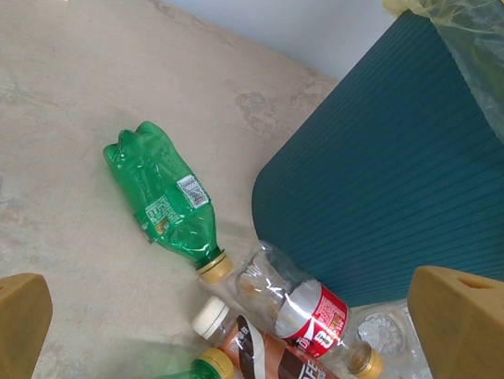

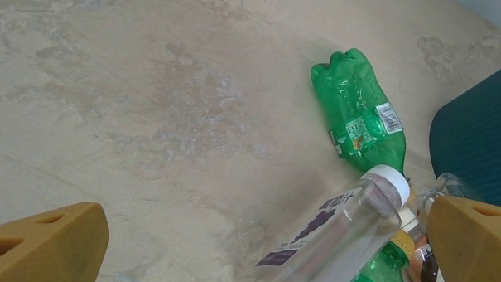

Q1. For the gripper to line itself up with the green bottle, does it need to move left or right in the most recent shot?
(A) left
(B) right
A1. B

